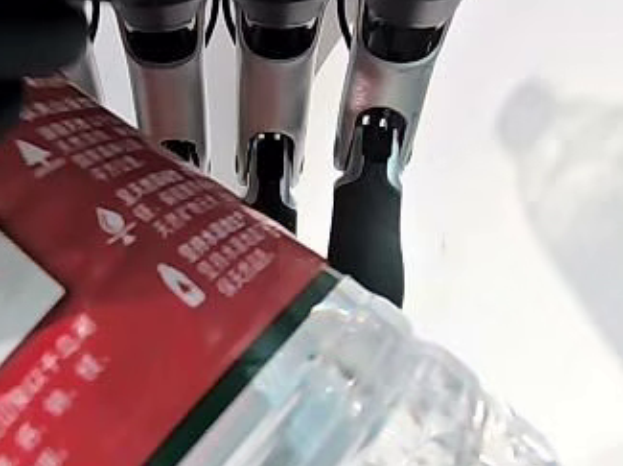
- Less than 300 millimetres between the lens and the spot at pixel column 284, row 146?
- Yes
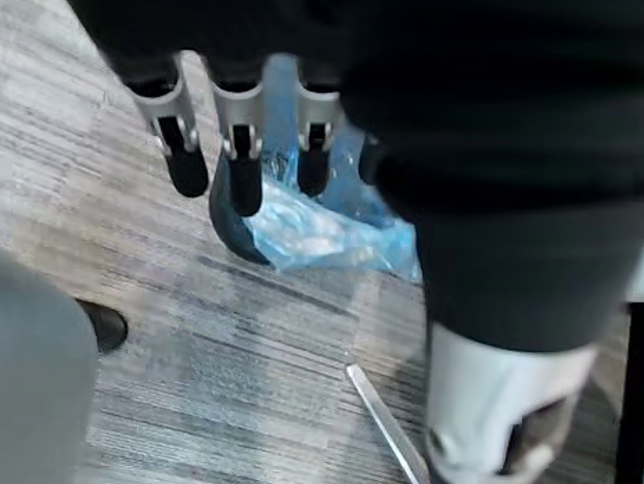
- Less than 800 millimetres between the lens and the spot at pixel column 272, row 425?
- Yes
